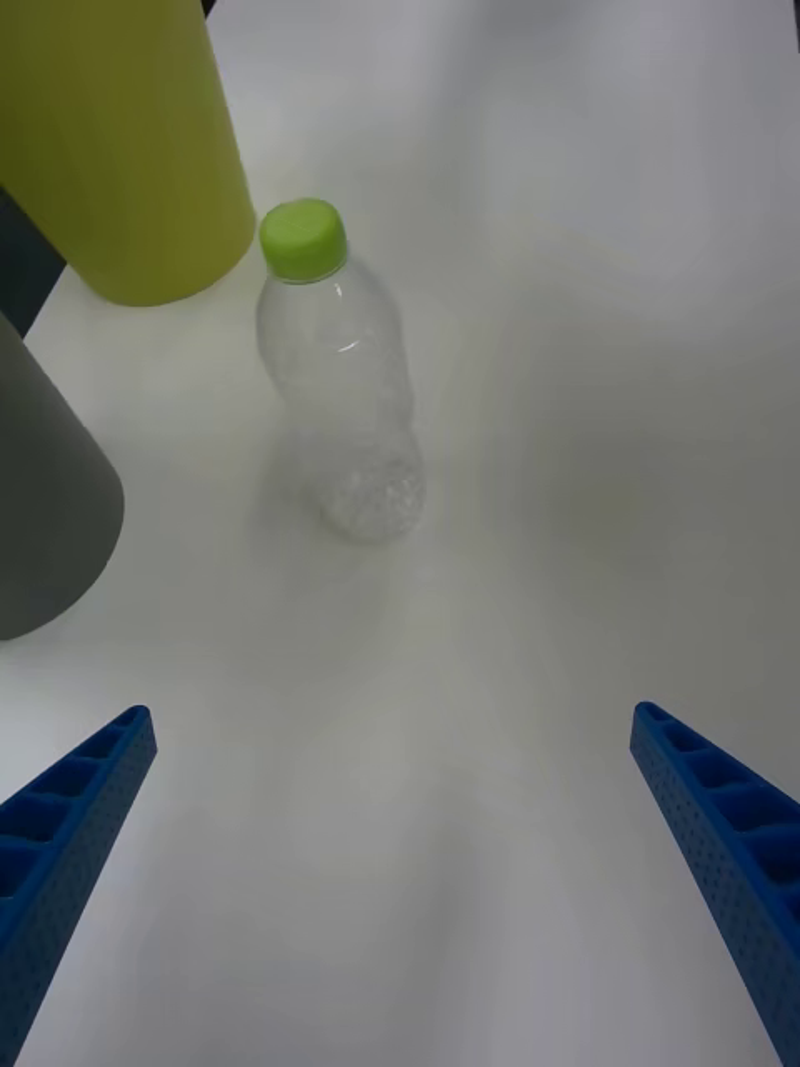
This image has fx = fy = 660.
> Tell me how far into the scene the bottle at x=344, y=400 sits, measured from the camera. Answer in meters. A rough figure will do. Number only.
0.29
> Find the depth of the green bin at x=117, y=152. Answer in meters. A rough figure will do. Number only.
0.41
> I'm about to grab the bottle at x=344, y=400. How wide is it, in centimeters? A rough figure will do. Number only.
6
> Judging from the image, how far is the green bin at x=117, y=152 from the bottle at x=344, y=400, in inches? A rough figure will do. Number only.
11
